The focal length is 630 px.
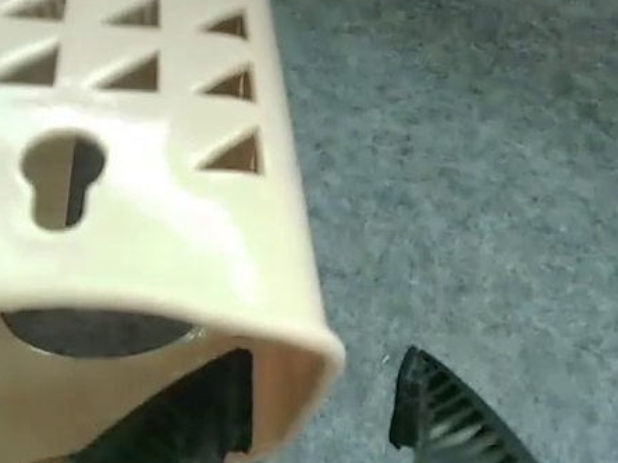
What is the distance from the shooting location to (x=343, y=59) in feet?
0.742

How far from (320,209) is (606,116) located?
0.122 meters

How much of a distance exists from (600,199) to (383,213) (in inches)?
3.14

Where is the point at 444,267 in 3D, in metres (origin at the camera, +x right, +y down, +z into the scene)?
(0.041, 0.011, 0.191)

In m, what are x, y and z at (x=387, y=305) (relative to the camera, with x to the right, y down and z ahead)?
(0.023, 0.021, 0.181)

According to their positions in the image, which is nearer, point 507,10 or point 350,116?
point 350,116

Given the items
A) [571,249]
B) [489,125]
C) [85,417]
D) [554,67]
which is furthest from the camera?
[554,67]

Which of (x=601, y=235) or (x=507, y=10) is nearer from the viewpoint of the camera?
(x=601, y=235)

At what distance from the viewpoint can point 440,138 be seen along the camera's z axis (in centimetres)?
21.7

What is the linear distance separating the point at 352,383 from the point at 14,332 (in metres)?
0.088

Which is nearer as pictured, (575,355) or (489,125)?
(575,355)

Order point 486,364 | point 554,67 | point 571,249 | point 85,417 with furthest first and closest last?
point 554,67, point 571,249, point 486,364, point 85,417

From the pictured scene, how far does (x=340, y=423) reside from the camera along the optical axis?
16.1 centimetres

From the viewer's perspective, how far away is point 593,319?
193mm

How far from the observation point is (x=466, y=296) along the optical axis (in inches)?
7.41

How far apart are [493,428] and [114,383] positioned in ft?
0.304

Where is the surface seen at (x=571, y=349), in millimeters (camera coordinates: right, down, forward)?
(77, 35, 187)

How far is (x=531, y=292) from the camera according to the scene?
0.193 meters

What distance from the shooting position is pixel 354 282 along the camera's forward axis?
0.182 metres

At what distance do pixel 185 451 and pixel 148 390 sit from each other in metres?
0.060

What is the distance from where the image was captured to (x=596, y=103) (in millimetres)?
242

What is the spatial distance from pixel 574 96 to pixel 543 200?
5.4cm

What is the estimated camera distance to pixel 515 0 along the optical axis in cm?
26.2
